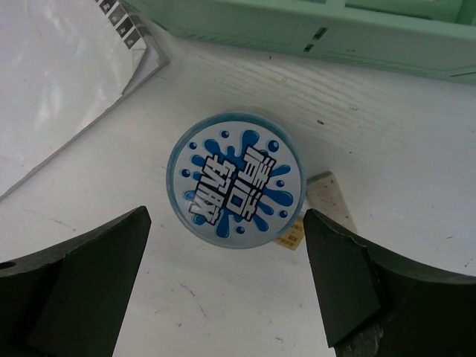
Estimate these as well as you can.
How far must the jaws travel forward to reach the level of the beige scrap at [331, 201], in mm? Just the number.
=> 29
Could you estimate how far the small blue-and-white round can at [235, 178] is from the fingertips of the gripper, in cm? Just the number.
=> 2.7
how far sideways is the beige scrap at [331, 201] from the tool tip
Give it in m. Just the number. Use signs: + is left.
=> -0.067
